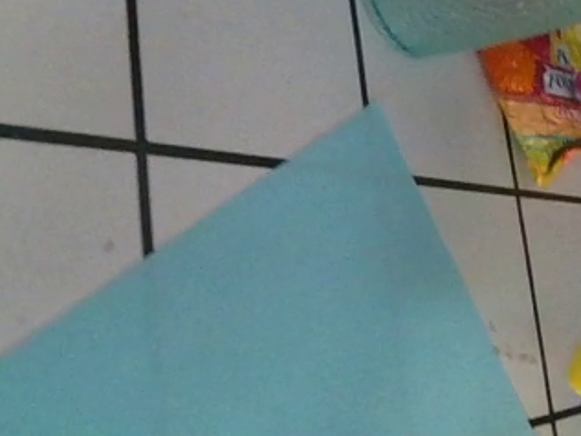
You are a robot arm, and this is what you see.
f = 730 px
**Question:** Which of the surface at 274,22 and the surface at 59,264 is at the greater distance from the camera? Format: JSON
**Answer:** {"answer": "surface at 274,22"}

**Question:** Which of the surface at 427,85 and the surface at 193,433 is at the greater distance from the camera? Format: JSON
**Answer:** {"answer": "surface at 427,85"}

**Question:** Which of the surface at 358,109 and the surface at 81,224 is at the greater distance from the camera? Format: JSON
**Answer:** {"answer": "surface at 358,109"}

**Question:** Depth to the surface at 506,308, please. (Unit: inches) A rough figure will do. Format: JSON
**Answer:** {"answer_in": 12}

